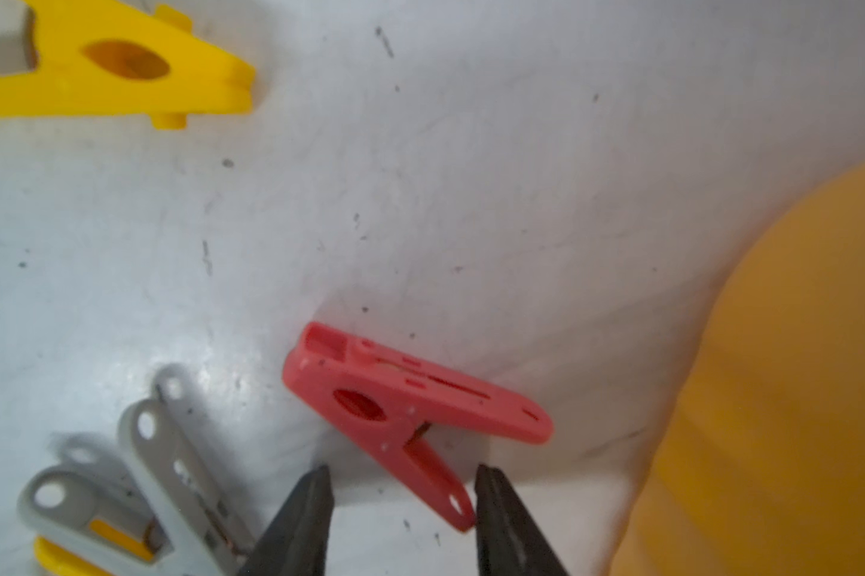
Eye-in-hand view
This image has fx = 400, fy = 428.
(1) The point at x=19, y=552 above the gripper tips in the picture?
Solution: No.
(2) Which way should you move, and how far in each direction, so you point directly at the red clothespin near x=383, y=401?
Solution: Approximately 5 mm left and 31 mm up.
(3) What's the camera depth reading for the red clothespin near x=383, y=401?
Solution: About 77 mm from the camera.
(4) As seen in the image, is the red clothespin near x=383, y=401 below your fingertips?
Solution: No.
